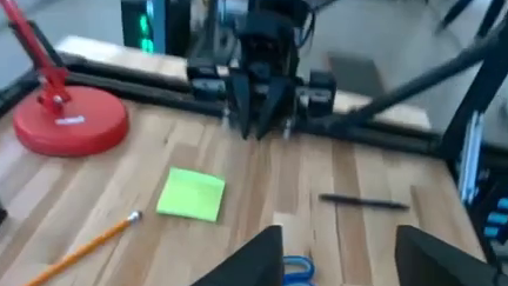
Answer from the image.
Is the orange pencil beyond where the jaws end up after a 40 cm advance along their pointing direction? True or false?
false

Determine the lateral and vertical displacement of the end effector required to align it with the scissors in the gripper's frame.
left: 2.8 cm; down: 20.7 cm

To center the gripper on the orange pencil, go left or right?
left

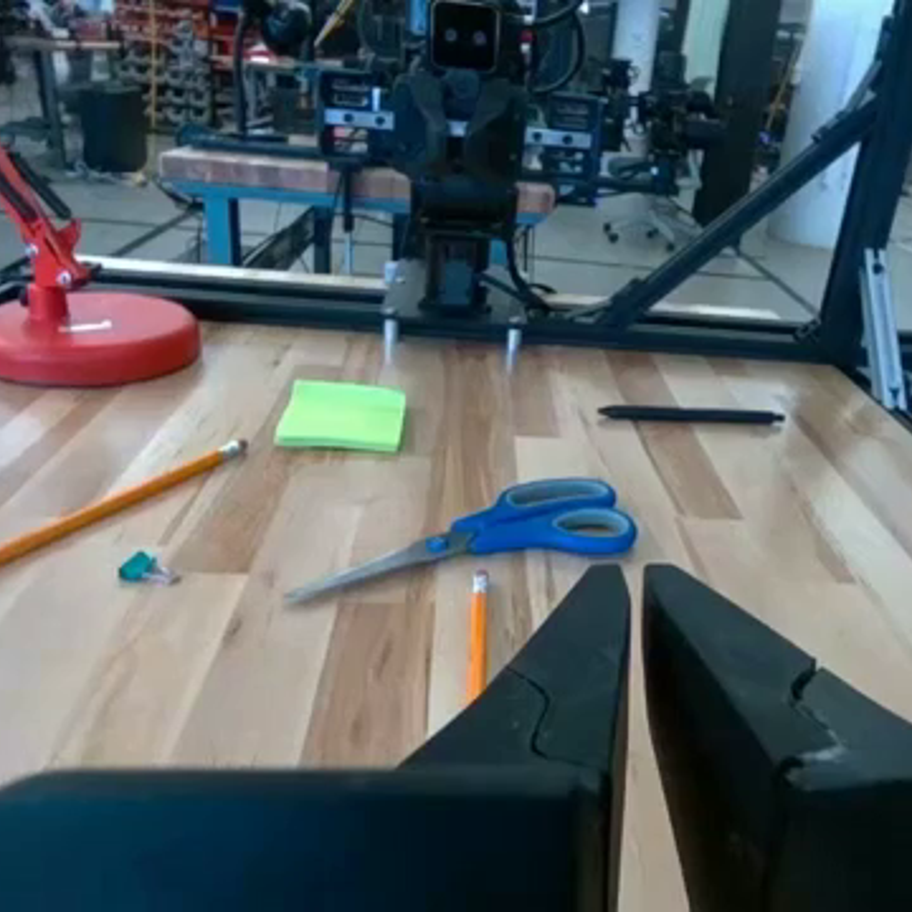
Is the orange pencil seen at (143, 492) beyond where the jaws end up after a 50 cm advance along their pointing direction? True or false?
false

To center the gripper on the orange pencil seen at (143, 492), go left or right?
left

